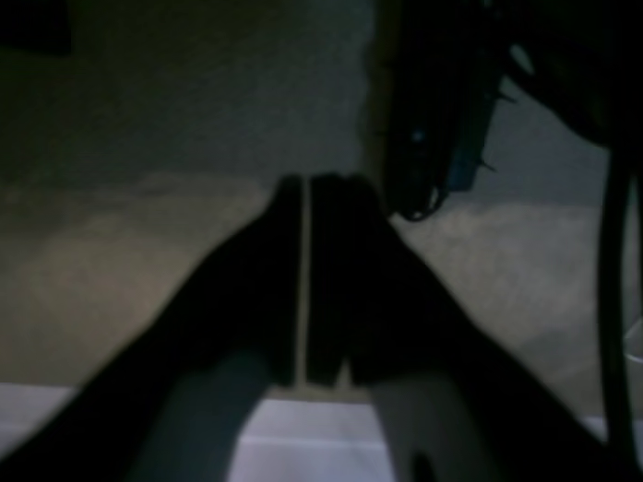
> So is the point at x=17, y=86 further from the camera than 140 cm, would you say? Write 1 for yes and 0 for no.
0
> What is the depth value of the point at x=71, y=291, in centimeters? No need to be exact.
79 cm.
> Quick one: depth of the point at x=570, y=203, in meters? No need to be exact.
0.66 m.
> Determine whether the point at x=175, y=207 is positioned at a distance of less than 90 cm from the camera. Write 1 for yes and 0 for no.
1
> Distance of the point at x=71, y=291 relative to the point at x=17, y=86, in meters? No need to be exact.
0.34 m.
